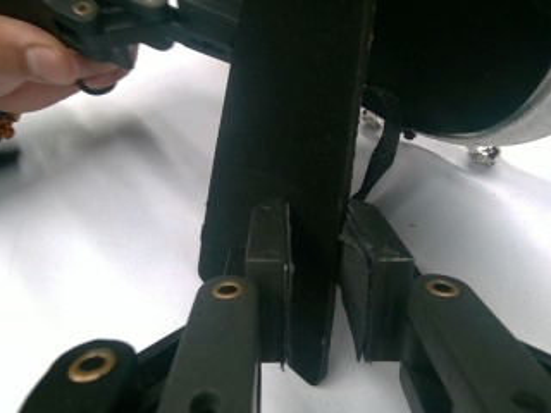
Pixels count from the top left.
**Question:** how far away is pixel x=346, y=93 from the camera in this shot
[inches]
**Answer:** 3.4 inches

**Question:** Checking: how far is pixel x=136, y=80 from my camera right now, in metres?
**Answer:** 0.294 metres

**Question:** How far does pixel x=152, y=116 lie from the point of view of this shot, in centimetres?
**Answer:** 25.5 centimetres

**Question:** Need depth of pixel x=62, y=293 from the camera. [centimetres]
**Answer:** 17.8 centimetres

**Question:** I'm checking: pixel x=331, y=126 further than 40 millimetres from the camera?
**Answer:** Yes

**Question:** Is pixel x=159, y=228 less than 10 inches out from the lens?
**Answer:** Yes

